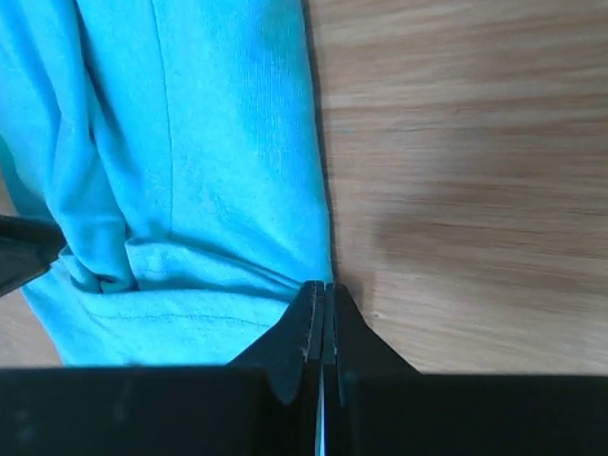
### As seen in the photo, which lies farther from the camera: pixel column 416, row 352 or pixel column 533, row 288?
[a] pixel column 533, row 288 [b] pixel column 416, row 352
b

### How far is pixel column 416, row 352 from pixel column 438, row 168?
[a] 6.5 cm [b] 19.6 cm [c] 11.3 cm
a

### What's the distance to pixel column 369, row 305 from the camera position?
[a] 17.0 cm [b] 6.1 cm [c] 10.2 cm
a

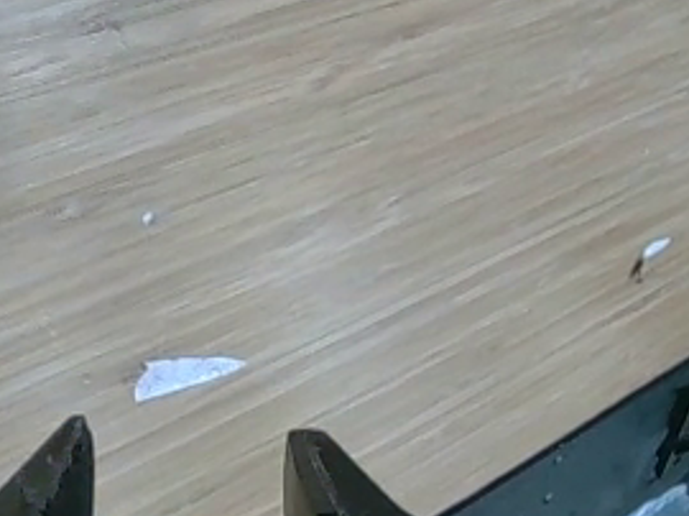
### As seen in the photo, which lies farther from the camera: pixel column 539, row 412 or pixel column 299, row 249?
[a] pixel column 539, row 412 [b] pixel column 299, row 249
a

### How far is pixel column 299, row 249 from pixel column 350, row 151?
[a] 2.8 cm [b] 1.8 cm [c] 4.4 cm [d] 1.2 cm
a

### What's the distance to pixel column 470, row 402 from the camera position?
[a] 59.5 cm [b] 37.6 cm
b

